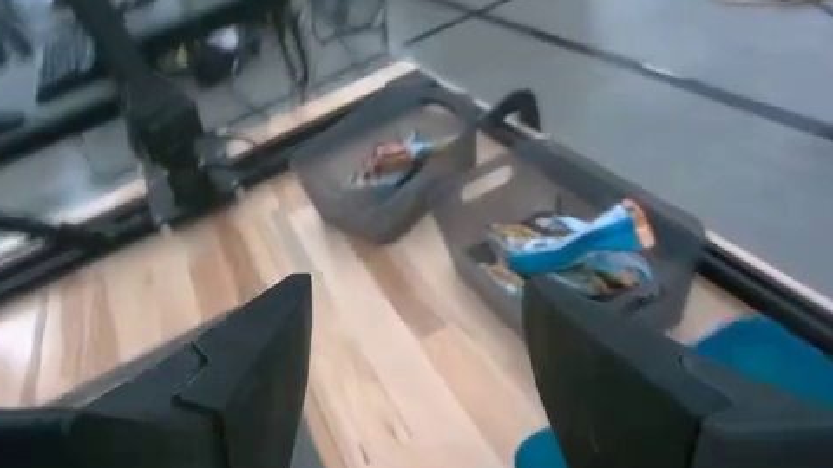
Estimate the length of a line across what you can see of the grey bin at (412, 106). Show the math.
Real span ≈ 22.7 cm
Edges: (319, 215), (471, 102)
Span in pixels = √((471 − 319)² + (215 − 102)²) = 189 px
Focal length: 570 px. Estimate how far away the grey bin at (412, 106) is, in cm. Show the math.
Distance from the camera = focal length × real span ÷ span in pixels = 570 × 22.7 ÷ 189 = 68.5 cm
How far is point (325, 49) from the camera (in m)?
3.554
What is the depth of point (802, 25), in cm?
233.9
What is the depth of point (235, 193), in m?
0.758
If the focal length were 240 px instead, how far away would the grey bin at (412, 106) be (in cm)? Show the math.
Distance from the camera = focal length × real span ÷ span in pixels = 240 × 22.7 ÷ 189 = 28.8 cm
